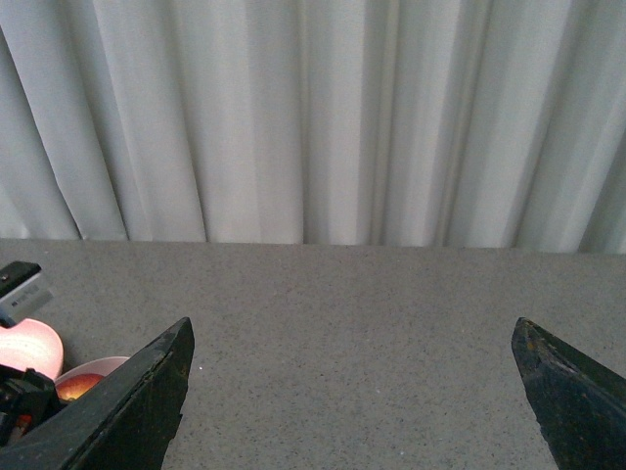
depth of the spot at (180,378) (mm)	91
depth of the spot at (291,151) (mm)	615
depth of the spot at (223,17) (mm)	511
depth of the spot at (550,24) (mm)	512
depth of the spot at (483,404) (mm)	412
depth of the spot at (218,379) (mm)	442
